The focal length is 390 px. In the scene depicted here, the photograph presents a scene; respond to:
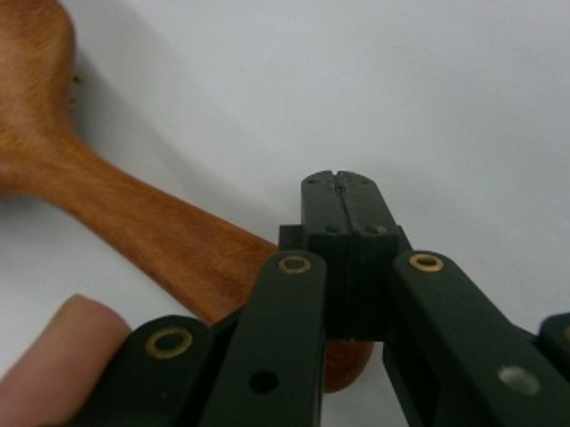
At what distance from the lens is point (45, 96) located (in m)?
0.106

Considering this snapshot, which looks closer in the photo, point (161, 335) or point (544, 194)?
point (161, 335)

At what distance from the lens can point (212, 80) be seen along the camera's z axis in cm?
13.6

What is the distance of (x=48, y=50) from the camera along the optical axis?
107mm

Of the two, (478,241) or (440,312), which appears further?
(478,241)

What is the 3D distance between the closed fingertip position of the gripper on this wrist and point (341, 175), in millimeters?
18

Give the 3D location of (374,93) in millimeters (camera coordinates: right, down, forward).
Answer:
(30, -40, 127)

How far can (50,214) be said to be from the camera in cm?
13.3

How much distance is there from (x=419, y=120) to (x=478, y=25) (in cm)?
4.1

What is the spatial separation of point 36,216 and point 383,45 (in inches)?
5.14

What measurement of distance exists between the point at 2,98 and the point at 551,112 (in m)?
0.159

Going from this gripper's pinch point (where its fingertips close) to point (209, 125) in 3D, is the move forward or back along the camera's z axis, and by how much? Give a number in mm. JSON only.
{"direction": "forward", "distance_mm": 21}

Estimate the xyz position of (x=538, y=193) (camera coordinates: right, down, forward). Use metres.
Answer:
(0.078, -0.006, 0.114)

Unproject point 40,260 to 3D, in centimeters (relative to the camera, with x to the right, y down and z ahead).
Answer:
(-7.9, 1.5, 13.0)

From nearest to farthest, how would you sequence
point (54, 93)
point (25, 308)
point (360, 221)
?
point (360, 221)
point (54, 93)
point (25, 308)

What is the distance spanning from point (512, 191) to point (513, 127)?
2.1 centimetres

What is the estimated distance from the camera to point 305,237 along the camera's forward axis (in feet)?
0.279

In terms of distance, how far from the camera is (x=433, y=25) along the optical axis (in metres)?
0.130

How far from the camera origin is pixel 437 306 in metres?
0.062

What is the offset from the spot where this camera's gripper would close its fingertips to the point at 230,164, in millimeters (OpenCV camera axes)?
(-33, -23, 17)

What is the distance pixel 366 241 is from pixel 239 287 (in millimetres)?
35

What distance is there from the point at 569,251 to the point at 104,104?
15.8 cm

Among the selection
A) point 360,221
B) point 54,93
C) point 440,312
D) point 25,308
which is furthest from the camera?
point 25,308

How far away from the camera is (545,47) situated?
12.3 centimetres

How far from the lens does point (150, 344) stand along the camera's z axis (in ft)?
0.200

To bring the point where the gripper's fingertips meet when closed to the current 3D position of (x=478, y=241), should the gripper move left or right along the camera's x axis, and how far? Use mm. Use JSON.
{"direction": "right", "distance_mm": 43}

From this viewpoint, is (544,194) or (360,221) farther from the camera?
(544,194)
